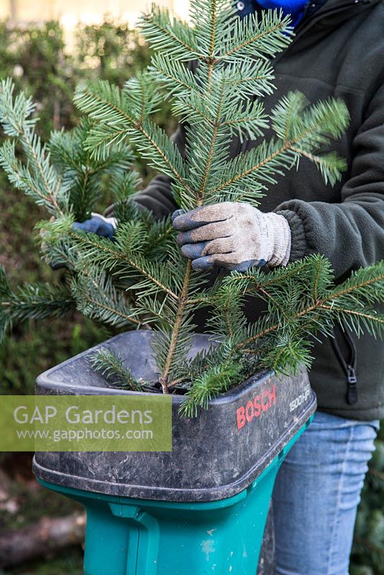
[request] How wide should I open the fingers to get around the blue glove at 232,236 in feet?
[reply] 0.3 ft.
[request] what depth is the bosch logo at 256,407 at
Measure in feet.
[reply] 4.6 ft.
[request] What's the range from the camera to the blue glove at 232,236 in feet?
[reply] 4.5 ft.
